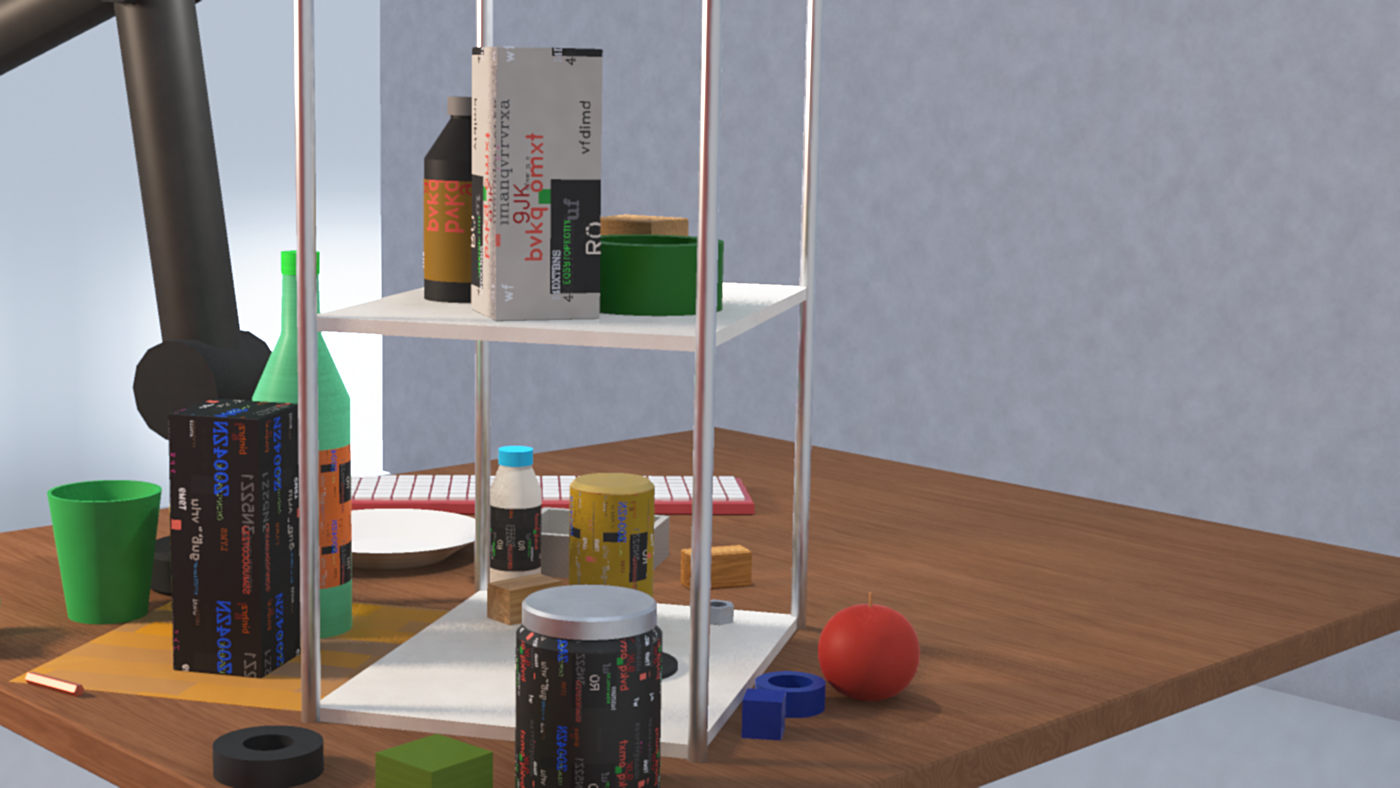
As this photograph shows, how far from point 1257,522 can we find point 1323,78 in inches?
40.42

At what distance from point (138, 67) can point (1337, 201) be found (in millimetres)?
3380

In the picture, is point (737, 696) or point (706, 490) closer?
point (706, 490)

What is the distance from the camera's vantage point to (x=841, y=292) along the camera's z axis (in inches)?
216.75

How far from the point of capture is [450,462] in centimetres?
679.9

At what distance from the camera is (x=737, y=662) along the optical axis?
1.502 m

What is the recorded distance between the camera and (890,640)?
1.418 m

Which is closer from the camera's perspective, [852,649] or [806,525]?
[852,649]

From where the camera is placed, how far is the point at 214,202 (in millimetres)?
1686

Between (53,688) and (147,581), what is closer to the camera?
(53,688)

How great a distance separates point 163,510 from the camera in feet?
6.653

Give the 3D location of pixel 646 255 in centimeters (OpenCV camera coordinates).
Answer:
(-3.6, -9.4, 137.0)

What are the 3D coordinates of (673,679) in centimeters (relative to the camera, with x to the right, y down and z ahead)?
(-1.9, 20.7, 145.6)

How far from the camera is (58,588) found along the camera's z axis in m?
1.715

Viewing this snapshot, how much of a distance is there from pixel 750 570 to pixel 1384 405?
3.044 m

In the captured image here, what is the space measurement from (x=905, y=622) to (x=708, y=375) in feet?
0.923

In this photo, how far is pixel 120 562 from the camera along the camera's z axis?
159.7 cm
